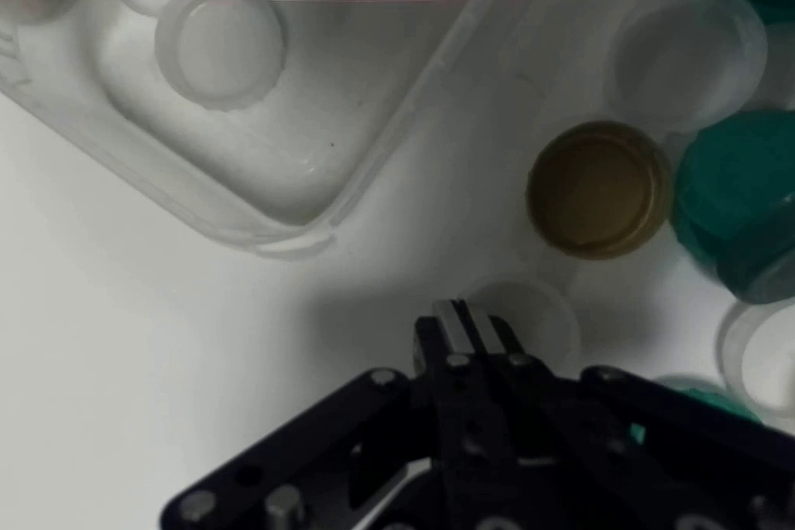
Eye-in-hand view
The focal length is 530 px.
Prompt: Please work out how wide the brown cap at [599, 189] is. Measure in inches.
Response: Around 1.6in, I'd say.

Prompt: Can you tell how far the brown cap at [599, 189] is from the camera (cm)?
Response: Depth: 15.9cm.

